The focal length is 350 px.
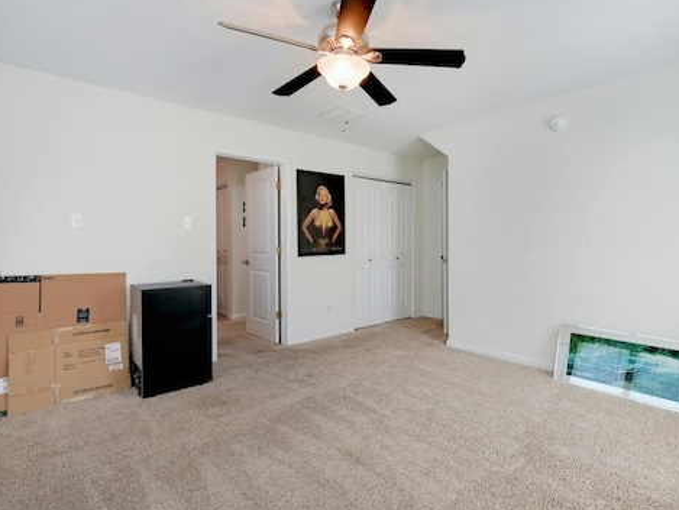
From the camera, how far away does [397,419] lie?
2.43 metres

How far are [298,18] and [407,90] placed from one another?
1262 millimetres

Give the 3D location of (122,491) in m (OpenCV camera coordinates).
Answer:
(-1.05, 1.16, 1.83)

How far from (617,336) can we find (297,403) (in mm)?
2727

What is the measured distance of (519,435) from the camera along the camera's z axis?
219 cm

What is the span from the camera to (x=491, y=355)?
3.74m

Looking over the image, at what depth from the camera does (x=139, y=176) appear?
10.9ft

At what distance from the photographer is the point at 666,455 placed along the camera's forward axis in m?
1.93

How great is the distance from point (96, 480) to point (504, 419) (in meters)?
2.45

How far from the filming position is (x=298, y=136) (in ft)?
14.1

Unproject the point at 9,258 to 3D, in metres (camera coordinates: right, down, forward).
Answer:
(-2.49, 0.02, 2.84)

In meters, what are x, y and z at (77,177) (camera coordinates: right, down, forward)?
(-2.18, -0.66, 3.06)

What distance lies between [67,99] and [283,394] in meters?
3.00

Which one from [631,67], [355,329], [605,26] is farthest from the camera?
[355,329]

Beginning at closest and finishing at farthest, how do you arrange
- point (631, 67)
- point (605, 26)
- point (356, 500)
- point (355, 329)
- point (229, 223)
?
point (356, 500)
point (605, 26)
point (631, 67)
point (355, 329)
point (229, 223)

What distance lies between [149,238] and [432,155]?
4027 millimetres

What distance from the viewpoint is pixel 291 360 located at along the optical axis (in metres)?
3.74

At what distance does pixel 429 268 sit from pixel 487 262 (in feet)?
6.09

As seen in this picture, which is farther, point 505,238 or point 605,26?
point 505,238

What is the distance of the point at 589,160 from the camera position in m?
2.99

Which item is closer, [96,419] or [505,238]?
[96,419]

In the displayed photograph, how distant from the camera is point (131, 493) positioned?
1816 millimetres
